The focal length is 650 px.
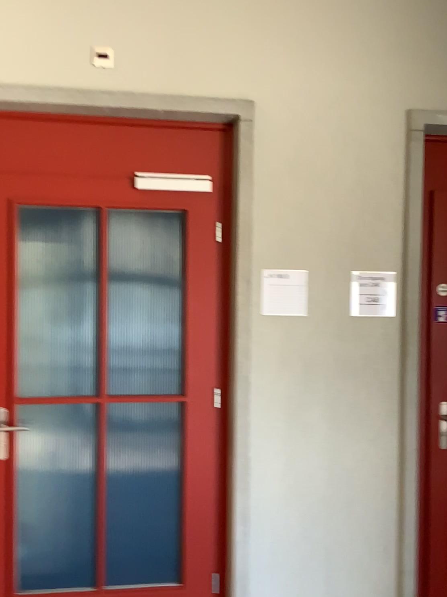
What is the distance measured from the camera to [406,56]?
3097 mm

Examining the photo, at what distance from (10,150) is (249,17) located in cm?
124

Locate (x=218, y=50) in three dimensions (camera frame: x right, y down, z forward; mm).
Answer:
(-21, -1129, 2964)

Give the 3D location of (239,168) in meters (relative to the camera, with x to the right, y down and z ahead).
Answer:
(0.08, -0.60, 2.99)

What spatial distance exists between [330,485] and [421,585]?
69 cm

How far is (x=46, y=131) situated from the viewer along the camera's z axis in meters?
2.93

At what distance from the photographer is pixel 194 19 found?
2.95 m

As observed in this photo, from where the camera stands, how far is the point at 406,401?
309 cm

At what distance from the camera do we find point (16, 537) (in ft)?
12.0

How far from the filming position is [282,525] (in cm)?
301

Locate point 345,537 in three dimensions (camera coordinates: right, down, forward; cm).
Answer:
(58, 113, 306)

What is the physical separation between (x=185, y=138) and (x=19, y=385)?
1.77 m

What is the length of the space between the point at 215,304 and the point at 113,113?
0.98 m

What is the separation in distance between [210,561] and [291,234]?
158 centimetres

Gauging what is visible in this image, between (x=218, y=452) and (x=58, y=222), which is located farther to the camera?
(x=58, y=222)

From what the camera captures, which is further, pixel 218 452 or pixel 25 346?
pixel 25 346

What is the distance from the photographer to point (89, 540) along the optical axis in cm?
376

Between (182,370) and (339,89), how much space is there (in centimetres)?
151

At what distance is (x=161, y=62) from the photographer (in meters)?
2.93

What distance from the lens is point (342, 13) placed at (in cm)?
305
